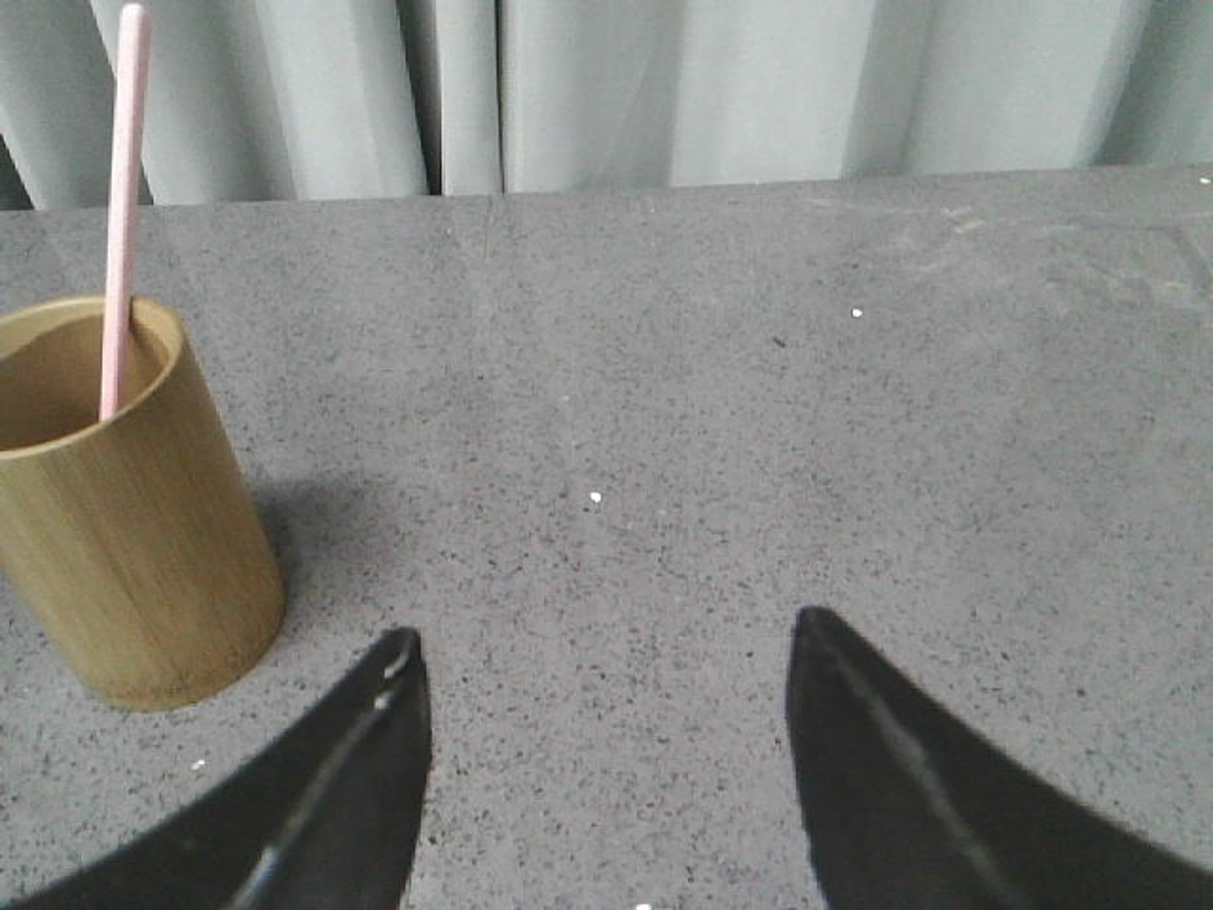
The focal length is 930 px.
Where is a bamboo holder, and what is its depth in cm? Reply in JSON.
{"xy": [137, 554], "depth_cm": 28.9}
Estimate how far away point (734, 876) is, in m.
0.293
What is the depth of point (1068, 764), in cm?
31.9
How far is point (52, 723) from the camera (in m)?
0.339
